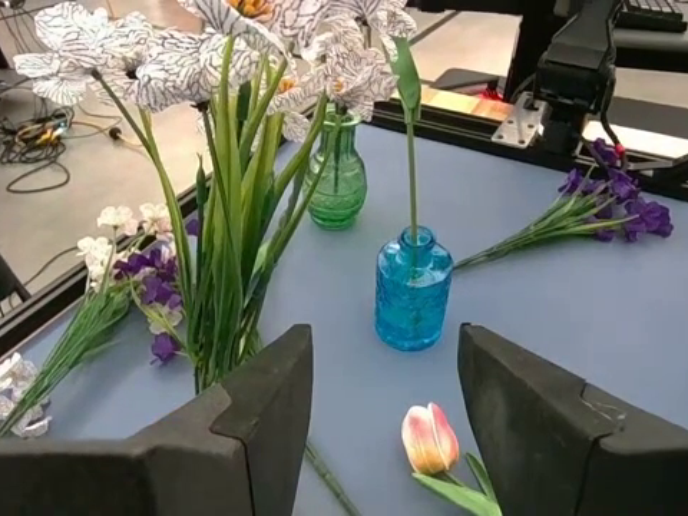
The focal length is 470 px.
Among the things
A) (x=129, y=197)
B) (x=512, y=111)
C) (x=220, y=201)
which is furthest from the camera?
(x=129, y=197)

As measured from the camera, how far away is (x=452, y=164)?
0.643 metres

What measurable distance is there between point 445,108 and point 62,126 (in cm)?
256.4

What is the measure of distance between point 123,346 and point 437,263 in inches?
11.53

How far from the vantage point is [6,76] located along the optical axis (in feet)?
9.331

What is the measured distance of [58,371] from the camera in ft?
1.250

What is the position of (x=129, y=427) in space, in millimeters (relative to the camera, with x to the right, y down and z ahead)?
(-170, 135, 365)

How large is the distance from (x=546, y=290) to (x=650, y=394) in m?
0.129

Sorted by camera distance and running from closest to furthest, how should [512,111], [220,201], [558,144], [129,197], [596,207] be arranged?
[220,201] → [596,207] → [558,144] → [512,111] → [129,197]

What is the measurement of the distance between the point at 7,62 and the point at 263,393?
12.583ft

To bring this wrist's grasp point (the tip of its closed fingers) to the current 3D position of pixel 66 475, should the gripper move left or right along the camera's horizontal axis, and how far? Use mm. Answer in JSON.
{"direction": "left", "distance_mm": 32}

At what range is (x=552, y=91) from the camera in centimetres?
57.6

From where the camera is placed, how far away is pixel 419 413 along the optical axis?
32.9 cm

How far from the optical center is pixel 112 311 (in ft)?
1.389

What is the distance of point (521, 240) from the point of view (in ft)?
1.659

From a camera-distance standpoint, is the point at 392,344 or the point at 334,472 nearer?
the point at 334,472

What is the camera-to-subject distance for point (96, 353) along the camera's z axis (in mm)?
418

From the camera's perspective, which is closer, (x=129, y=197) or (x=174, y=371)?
(x=174, y=371)

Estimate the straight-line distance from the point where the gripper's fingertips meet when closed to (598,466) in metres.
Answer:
0.057

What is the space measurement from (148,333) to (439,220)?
341 millimetres

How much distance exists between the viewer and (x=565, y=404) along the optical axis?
66 millimetres

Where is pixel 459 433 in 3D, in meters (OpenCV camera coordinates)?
(0.089, 0.136, 0.356)

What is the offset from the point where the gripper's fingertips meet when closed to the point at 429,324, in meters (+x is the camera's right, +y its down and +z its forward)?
(0.063, 0.037, 0.289)

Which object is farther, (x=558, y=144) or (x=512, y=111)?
(x=512, y=111)

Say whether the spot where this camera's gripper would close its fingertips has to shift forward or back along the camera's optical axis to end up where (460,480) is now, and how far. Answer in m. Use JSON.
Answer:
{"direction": "forward", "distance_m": 0.220}

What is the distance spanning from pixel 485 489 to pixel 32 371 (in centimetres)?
38.3

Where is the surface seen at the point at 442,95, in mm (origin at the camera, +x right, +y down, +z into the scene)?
(167, -277, 791)
